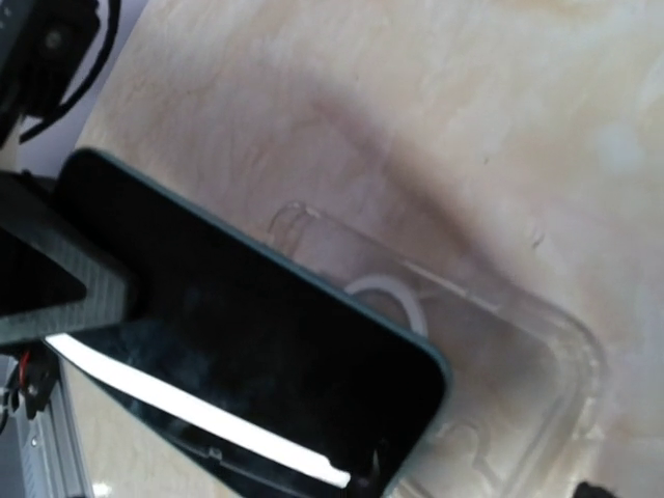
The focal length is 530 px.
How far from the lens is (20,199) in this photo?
16.5 cm

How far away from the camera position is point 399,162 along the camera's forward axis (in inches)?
8.10

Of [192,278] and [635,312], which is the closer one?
[635,312]

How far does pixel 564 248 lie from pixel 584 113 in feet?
0.145

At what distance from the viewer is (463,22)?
0.201m

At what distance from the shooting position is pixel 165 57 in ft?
1.459

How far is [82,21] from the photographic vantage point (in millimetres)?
186

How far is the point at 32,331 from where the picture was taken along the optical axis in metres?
0.162

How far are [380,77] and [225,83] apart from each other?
0.484 ft

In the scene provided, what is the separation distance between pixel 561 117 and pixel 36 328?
186 millimetres

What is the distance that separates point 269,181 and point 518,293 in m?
0.151

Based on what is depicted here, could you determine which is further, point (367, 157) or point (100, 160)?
point (367, 157)

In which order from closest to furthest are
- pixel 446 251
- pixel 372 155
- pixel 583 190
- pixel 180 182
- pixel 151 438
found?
pixel 583 190 → pixel 446 251 → pixel 372 155 → pixel 151 438 → pixel 180 182

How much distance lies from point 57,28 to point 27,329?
0.365 feet

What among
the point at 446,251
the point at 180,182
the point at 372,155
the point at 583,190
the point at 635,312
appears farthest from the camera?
the point at 180,182

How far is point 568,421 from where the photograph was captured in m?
0.133

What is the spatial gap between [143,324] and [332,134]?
12.6 centimetres

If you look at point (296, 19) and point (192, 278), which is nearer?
point (192, 278)

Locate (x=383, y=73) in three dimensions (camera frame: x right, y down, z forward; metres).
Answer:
(0.025, -0.078, 0.228)

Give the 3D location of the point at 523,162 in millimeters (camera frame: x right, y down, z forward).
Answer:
(64, -28, 166)

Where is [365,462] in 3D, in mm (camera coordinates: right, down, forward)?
(10, 57, 135)

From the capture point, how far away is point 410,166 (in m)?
0.201

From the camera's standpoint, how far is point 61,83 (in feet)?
0.642
